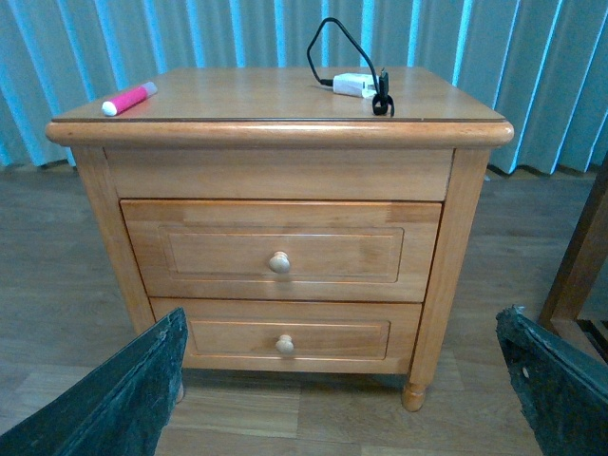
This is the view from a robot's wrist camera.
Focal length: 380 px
Prompt: Which side edge of the frame is the drawer at <199, 249> farthest from: left or right?
Response: right

Prompt: If this photo were flipped top-to-bottom, on which side of centre would the drawer at <199, 249> be: right or left?
Response: left

